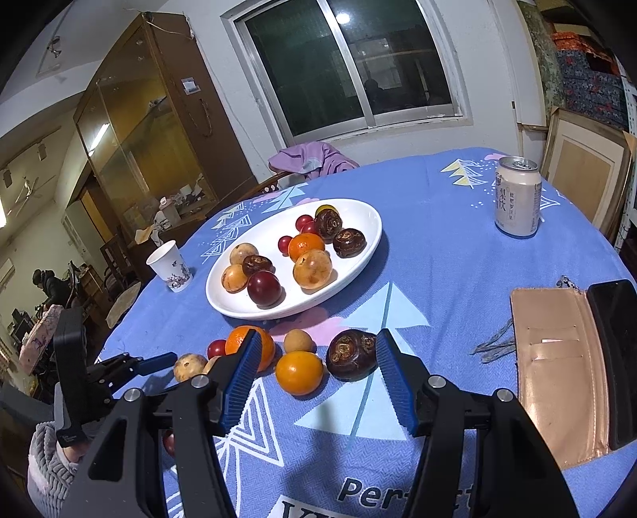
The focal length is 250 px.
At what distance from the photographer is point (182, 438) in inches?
1.90

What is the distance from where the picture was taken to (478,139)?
993mm

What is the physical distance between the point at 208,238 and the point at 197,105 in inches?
39.61

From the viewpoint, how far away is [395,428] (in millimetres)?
142

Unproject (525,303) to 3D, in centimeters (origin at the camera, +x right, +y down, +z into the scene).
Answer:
(18.6, 2.9, 16.3)

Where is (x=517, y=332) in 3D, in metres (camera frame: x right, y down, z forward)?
(0.164, 0.050, 0.150)

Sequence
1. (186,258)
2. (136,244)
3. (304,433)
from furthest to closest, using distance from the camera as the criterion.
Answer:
(136,244) → (186,258) → (304,433)

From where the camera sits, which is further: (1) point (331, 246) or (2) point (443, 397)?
(1) point (331, 246)

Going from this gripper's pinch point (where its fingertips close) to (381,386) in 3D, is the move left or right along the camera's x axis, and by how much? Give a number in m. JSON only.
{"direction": "right", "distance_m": 0.047}

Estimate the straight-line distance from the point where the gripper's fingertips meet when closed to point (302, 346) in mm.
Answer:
88

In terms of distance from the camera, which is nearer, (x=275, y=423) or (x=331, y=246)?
(x=275, y=423)

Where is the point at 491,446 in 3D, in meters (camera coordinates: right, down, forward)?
(0.053, 0.053, 0.046)

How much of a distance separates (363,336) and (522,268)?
191 millimetres

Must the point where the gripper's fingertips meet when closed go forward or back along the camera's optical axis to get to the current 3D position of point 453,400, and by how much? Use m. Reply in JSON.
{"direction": "back", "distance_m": 0.065}

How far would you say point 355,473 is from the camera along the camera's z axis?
12.4 cm

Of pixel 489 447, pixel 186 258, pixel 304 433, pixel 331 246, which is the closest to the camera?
pixel 489 447

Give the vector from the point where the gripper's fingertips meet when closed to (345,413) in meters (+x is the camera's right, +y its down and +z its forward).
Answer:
(0.018, 0.072, 0.037)

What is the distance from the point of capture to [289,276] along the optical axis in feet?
1.050

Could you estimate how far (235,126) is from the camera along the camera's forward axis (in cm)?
129.3

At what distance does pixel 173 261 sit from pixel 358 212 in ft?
1.103

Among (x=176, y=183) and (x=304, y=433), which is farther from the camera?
(x=176, y=183)

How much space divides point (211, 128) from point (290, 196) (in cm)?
98.9

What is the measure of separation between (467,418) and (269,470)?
158 millimetres

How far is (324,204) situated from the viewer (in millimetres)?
372

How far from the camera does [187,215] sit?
1270 millimetres

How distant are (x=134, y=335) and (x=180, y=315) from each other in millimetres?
124

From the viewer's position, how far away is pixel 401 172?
0.480m
